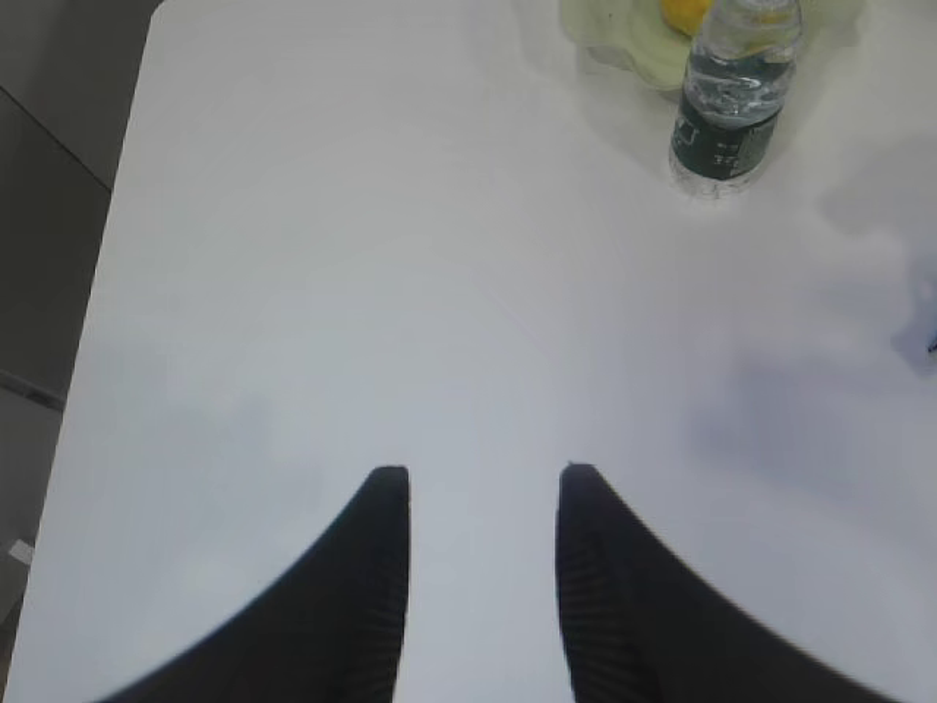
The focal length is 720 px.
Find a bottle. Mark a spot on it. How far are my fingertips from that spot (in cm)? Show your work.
Where the fingertips would meet: pixel (483, 517), depth ≈ 12.0 cm
Bottle: pixel (740, 66), depth ≈ 39.3 cm
Ahead = object depth − fingertip depth = 39.3 − 12.0 = 27.3 cm
Right of the fingertips ≈ 14.4 cm
Down from the fingertips ≈ -17.3 cm
Total distance = √(ahead² + right² + down²) = √(27.3² + 14.4² + (-17.3)²) = 35.4 cm
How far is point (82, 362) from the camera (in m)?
0.508
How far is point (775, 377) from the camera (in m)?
0.438
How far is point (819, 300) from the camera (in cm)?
45.3
